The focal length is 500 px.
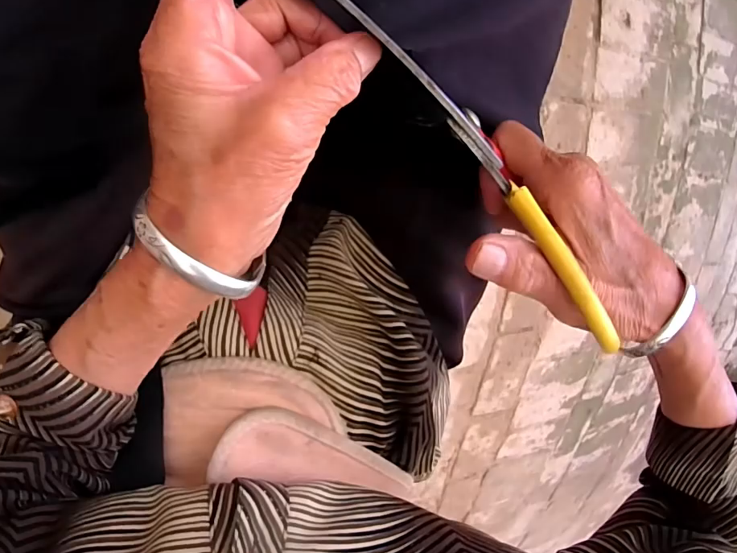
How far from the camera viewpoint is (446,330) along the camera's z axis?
364 mm

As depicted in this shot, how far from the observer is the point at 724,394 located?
8.93 inches

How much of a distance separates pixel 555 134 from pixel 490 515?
1.211 meters

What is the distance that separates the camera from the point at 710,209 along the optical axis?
1102 mm

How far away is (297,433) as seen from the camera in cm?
27.7

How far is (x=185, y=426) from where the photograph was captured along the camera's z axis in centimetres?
25.9

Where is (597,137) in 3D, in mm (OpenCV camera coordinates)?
(455, -260, 863)

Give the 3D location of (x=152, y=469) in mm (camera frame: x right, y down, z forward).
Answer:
(-116, 109, 241)

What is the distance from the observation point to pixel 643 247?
0.210 m

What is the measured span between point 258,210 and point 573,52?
0.829m

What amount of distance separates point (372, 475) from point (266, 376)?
4.00 inches

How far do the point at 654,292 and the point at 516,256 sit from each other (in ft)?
0.266

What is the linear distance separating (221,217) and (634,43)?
96.5 cm

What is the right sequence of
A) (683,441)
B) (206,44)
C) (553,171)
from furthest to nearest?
(683,441)
(553,171)
(206,44)

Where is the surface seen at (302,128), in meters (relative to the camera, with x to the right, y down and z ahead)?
(-0.020, -0.047, 0.153)

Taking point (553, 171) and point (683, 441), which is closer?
point (553, 171)

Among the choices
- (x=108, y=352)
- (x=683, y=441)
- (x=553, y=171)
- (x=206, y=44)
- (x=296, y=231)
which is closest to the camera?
(x=206, y=44)

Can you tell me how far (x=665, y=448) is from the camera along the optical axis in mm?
268

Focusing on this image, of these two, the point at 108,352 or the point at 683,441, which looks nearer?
the point at 108,352

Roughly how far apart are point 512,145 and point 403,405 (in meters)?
0.180

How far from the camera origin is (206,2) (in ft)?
0.452

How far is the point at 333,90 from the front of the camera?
0.158m

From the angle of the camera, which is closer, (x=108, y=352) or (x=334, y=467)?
(x=108, y=352)
